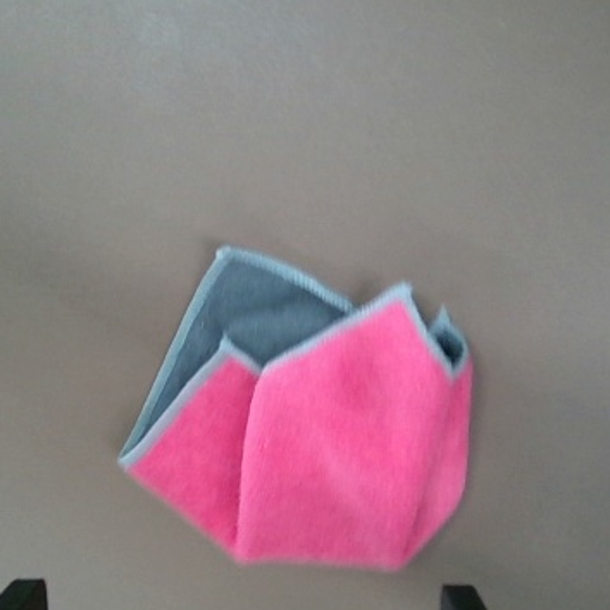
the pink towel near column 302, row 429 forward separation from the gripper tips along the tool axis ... 0.16 metres
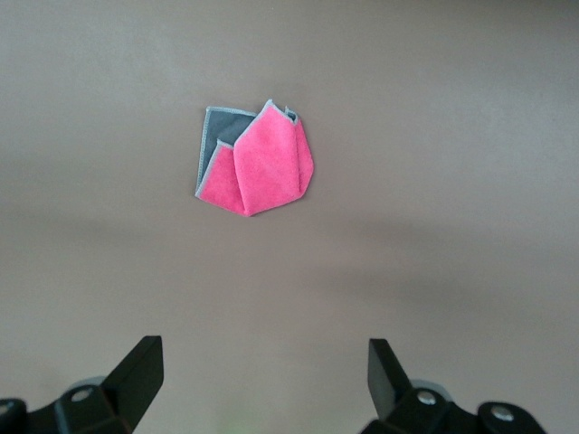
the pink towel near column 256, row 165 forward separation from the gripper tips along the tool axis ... 0.35 metres
